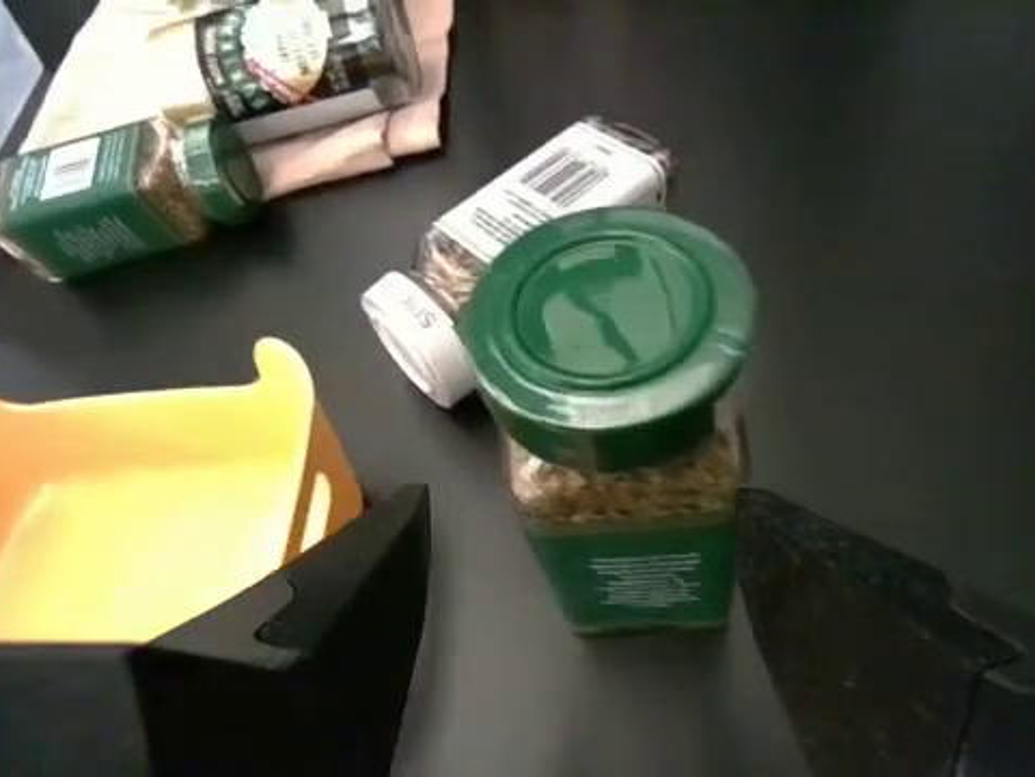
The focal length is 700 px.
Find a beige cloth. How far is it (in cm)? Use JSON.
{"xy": [98, 98], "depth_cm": 40.8}
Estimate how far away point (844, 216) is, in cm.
24.7
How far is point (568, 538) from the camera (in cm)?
12.8
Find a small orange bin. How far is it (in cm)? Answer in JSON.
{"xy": [93, 514], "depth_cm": 23.8}
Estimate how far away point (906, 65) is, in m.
0.28
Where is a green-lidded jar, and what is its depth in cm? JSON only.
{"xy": [117, 195], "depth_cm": 28.6}
